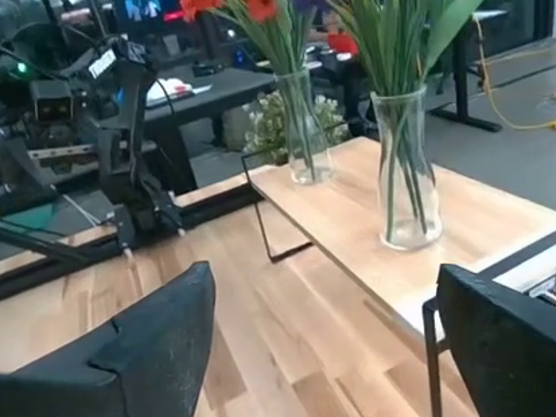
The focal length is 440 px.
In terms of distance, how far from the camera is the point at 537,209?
39.8 centimetres

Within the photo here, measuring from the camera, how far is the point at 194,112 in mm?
1293

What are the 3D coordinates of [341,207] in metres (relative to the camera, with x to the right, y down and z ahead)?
(0.073, -0.001, 0.497)

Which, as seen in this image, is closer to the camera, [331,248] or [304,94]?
[331,248]

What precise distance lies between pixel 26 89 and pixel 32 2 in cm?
332.8

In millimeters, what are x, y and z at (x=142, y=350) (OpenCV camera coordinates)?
(-20, 21, 66)

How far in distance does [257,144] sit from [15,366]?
0.505m

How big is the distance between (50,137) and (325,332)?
436 millimetres

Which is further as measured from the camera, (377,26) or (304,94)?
(304,94)

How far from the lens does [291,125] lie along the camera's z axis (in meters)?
0.556

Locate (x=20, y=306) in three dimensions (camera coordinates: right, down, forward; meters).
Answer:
(-0.446, 0.169, 0.767)

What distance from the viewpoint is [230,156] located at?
11.764 ft

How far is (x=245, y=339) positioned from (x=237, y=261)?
19.0cm

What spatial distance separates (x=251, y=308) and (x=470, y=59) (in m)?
3.512

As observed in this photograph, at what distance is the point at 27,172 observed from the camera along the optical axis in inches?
20.92

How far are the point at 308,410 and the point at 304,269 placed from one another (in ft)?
0.824

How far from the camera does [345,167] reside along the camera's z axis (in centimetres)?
59.8

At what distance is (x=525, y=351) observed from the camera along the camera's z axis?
71 millimetres

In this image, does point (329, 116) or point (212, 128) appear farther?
point (212, 128)

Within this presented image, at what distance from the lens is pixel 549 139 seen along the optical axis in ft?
8.747

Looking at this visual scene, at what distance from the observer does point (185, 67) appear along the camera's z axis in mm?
1596

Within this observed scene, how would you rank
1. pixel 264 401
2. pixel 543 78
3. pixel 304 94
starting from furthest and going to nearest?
pixel 543 78, pixel 304 94, pixel 264 401

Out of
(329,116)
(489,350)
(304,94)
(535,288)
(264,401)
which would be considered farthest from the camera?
(329,116)
